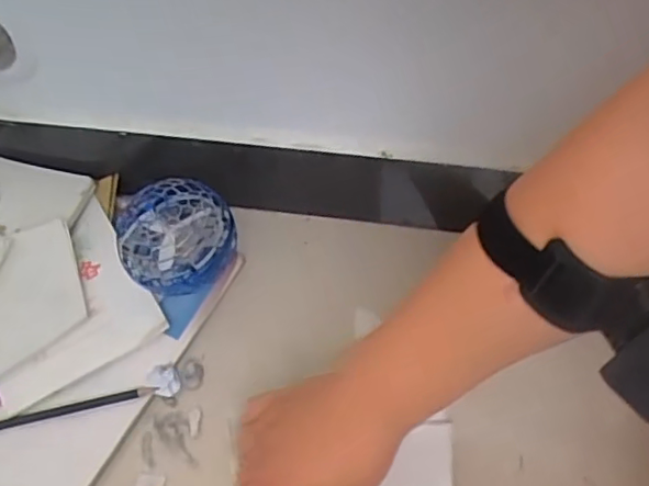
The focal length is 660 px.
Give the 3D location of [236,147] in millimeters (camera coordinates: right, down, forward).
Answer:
(-73, -79, 554)

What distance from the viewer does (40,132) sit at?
588mm

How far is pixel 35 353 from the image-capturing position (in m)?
0.520

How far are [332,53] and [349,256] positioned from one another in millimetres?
205

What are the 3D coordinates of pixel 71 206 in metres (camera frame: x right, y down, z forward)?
(-0.222, -0.032, 0.593)

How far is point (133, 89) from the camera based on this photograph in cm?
52.5

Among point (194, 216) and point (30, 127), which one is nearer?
point (194, 216)

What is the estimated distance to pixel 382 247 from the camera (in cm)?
59.8

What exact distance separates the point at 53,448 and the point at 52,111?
272 millimetres

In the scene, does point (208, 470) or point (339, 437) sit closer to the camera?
point (339, 437)

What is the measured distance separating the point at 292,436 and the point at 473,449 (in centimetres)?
14.7

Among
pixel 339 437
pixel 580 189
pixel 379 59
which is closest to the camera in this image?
pixel 580 189

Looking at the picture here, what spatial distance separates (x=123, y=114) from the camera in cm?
55.4

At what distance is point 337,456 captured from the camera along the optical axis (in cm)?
37.1

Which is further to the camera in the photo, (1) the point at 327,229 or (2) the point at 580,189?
(1) the point at 327,229

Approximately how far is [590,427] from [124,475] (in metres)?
0.336

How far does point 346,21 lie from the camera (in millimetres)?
404

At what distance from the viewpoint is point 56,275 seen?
1.778ft

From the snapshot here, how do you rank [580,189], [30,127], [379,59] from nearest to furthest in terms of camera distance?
[580,189]
[379,59]
[30,127]

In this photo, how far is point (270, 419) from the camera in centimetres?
41.7

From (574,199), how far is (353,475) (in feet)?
0.670

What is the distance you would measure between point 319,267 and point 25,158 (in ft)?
0.954

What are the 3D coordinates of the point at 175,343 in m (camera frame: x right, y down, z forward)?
(-0.118, 0.080, 0.531)
